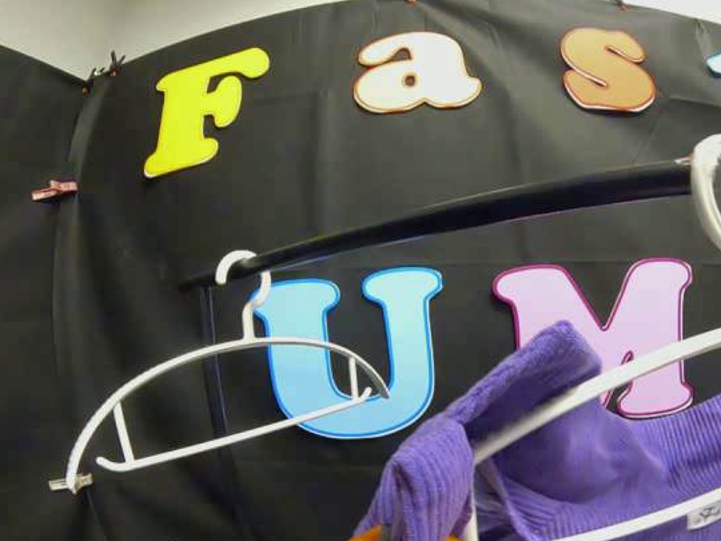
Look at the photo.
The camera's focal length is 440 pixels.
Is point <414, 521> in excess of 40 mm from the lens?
yes
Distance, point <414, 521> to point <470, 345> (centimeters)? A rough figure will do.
58
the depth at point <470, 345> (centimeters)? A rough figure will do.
65
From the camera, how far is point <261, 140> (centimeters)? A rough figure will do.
80
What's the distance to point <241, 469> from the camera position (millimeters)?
676
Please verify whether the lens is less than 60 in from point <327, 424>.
yes
